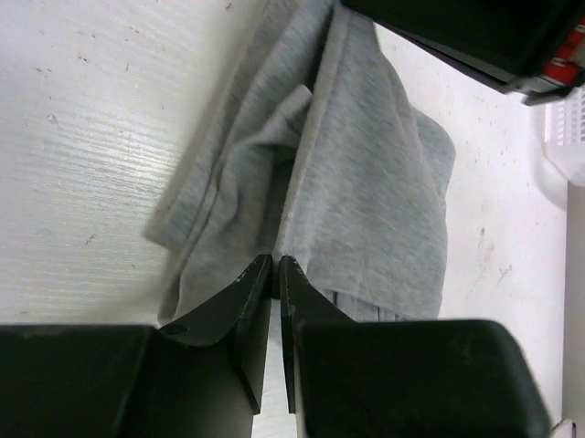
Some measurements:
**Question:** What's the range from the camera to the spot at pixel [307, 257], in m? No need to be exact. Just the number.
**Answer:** 0.18

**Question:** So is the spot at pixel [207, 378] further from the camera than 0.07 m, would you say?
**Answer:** no

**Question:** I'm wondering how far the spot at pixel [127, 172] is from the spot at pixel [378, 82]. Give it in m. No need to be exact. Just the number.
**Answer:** 0.14

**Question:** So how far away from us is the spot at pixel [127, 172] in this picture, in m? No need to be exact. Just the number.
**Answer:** 0.14

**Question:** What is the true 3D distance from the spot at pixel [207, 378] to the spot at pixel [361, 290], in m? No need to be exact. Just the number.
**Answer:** 0.16

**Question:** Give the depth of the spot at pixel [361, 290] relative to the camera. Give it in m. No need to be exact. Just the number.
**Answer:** 0.20

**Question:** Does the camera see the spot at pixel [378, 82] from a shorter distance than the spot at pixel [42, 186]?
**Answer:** no

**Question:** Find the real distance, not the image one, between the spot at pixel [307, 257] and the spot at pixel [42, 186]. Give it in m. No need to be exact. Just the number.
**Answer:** 0.12

